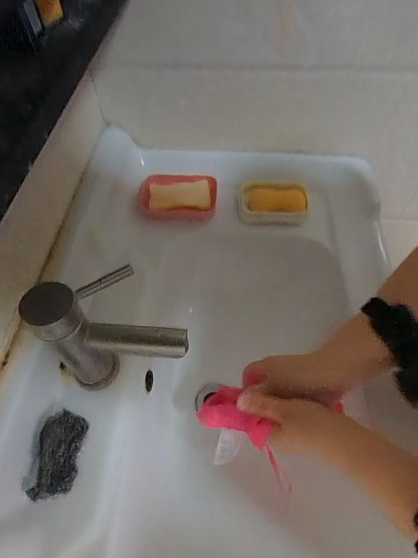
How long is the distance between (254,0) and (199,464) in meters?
0.611

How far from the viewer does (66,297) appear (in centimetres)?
27.9

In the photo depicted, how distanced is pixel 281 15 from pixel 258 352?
48.3 centimetres

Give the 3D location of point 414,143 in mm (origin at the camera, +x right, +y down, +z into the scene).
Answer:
(352, -233, 558)

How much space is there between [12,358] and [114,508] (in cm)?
20.4

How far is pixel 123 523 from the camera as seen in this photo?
0.363 metres

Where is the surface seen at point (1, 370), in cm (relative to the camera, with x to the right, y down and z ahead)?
(-21.3, 9.3, 33.2)

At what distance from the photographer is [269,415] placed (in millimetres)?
337

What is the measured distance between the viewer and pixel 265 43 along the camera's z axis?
1.645 ft

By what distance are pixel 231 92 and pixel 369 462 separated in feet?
1.666

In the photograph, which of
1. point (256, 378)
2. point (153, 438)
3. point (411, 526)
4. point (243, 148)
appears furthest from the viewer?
point (243, 148)

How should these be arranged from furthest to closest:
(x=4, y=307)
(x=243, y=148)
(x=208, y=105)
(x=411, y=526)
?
(x=243, y=148), (x=208, y=105), (x=4, y=307), (x=411, y=526)

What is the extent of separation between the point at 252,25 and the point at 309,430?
51.9cm

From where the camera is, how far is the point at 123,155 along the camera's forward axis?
0.586 meters

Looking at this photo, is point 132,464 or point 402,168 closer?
point 132,464

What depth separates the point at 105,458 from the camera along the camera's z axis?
40.5cm

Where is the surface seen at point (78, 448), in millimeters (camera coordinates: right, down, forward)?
(-144, 185, 357)

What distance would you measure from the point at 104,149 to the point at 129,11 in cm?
21.2

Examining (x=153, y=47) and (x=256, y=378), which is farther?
(x=153, y=47)

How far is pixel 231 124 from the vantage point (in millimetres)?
539

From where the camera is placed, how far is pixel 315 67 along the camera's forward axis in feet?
1.522

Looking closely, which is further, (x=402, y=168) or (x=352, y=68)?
(x=402, y=168)

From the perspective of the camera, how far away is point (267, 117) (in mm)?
526
